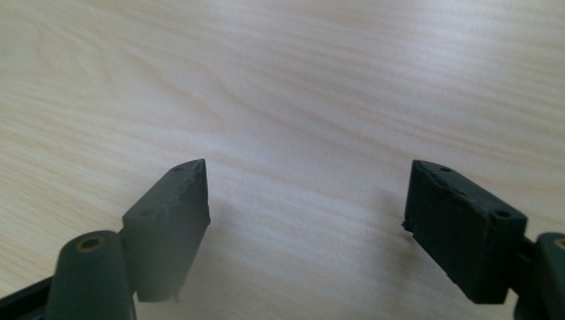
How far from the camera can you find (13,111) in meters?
0.13

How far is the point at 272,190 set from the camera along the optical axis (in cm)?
11.5

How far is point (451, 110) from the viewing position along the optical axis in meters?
0.13

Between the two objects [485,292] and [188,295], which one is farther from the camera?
[188,295]

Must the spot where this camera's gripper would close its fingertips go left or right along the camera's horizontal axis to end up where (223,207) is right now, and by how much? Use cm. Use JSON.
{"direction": "left", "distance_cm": 3.2}

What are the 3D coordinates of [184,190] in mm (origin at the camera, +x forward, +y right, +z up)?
(74, -25, -8)

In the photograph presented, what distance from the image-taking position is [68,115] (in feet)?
0.43

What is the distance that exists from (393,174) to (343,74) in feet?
0.18

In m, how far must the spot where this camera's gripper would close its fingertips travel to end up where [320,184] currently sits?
0.008

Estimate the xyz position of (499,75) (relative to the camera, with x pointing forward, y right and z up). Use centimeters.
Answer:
(13.8, 10.4, 4.0)

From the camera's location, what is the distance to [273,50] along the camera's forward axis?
147mm

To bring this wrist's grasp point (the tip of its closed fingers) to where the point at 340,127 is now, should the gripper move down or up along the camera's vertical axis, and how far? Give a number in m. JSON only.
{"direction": "up", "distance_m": 0.021}

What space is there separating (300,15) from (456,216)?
0.432 feet

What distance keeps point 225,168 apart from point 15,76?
120 mm

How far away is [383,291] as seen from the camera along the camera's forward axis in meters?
0.10

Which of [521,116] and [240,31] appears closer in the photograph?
[521,116]

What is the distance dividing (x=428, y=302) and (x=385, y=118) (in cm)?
7.4

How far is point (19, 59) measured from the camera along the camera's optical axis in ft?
0.48

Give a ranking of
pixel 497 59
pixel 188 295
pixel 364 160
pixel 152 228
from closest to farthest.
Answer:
pixel 152 228 → pixel 188 295 → pixel 364 160 → pixel 497 59

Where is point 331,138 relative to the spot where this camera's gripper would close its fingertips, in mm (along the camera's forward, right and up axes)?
(12, 12, 16)

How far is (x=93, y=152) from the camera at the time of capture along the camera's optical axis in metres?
0.12

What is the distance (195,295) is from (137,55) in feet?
0.39

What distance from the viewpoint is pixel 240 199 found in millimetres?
113

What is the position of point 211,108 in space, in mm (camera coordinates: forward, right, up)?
(132, -32, 23)

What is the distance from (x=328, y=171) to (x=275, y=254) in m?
0.04

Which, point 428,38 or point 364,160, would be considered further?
point 428,38

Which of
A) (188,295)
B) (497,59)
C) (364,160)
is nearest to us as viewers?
(188,295)
